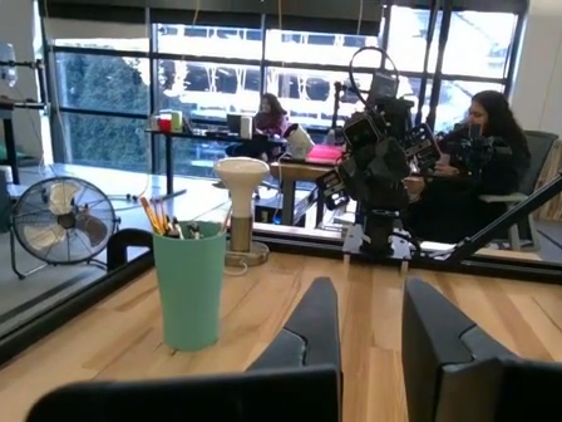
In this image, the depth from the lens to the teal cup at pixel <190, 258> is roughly 42 centimetres.
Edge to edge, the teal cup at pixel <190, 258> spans 6 centimetres.
